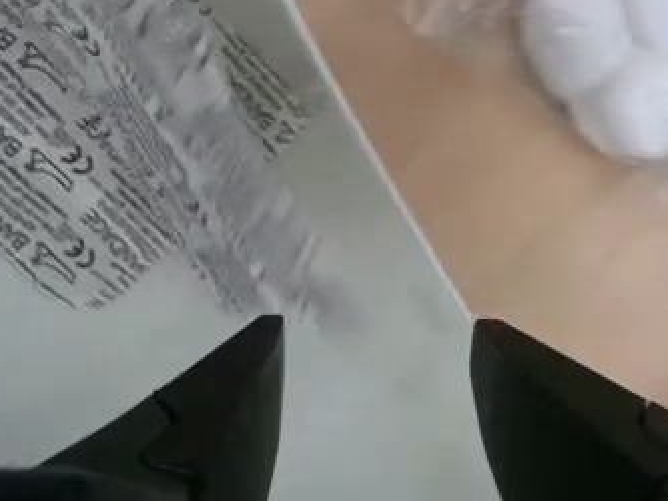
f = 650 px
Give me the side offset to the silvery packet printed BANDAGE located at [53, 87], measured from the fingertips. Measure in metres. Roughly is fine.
left: 0.07m

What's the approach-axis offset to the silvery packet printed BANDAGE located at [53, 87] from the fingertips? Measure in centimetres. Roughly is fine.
around 6cm

